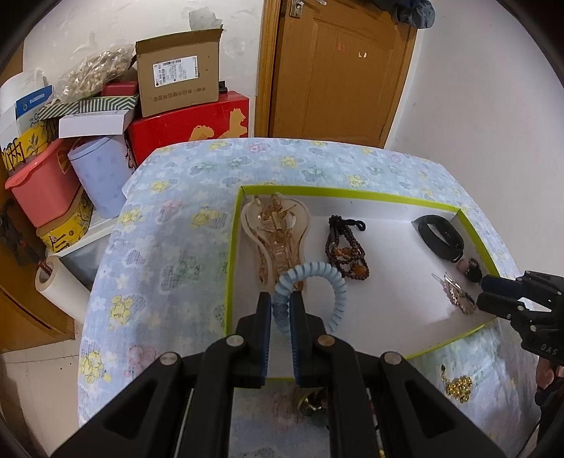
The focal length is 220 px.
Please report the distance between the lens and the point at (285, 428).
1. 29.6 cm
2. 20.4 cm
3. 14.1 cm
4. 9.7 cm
4.
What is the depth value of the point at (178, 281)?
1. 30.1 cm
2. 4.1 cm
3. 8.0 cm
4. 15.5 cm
4.
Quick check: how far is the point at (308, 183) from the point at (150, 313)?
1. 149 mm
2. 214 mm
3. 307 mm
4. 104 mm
2.
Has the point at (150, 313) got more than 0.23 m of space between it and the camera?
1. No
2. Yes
1.
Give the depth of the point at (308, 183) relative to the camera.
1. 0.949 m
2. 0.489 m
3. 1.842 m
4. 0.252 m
4.
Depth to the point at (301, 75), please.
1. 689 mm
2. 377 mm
1.
